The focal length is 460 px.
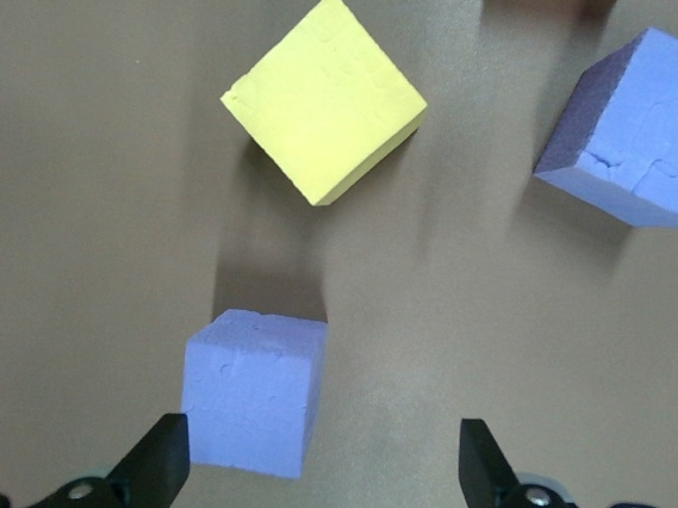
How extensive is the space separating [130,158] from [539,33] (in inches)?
8.99

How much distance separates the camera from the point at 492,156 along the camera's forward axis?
0.243 m

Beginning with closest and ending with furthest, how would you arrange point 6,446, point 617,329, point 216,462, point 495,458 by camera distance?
point 495,458 → point 216,462 → point 617,329 → point 6,446

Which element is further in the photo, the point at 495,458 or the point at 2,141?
the point at 2,141

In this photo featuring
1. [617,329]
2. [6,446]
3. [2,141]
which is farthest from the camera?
[6,446]

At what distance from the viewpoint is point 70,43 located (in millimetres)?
258

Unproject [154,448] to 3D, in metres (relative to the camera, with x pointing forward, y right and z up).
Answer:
(0.127, -0.051, -0.054)

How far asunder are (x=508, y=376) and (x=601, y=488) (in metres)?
0.087

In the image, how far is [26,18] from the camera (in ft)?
0.850

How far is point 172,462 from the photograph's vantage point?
13.7 cm

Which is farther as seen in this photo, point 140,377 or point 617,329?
point 140,377

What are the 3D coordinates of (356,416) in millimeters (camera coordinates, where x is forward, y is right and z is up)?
(266, 10, -95)

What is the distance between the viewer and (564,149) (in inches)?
8.22

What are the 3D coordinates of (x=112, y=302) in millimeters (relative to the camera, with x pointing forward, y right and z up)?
(272, -132, -28)

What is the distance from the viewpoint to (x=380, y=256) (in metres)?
0.255

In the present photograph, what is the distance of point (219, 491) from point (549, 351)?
21.3 cm

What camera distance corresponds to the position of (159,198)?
0.863ft

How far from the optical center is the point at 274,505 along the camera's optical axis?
27.7 cm

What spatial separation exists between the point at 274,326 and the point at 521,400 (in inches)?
5.70

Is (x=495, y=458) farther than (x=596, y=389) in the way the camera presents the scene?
No

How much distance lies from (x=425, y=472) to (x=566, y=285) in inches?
5.30

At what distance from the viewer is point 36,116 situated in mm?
264

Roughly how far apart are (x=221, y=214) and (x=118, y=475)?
0.165 meters
